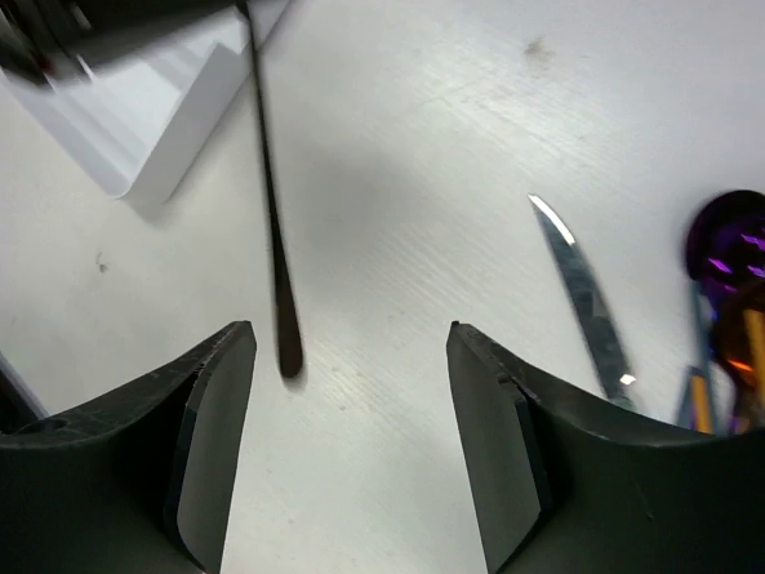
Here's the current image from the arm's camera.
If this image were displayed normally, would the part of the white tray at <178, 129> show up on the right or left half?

left

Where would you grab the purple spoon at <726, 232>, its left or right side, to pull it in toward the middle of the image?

left

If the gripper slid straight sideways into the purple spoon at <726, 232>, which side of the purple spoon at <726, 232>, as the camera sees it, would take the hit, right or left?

left

